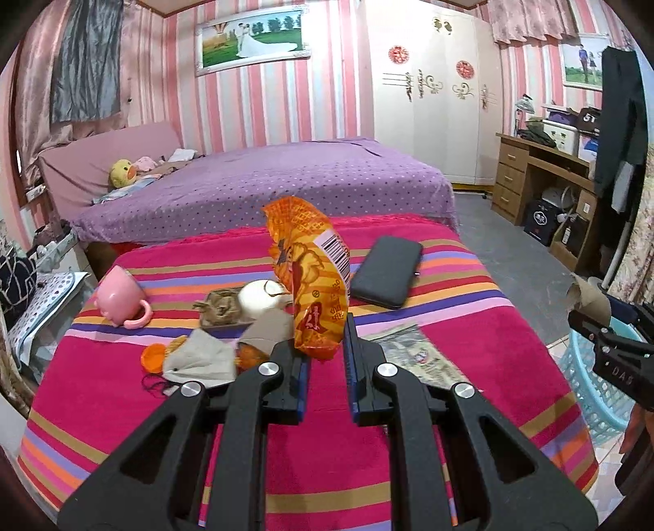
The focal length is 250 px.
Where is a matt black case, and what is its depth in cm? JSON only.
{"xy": [386, 272], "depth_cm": 34.6}
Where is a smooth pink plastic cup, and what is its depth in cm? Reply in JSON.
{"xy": [121, 296], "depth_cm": 26.6}
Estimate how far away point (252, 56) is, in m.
2.05
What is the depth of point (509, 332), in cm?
24.6
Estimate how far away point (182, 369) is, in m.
0.21
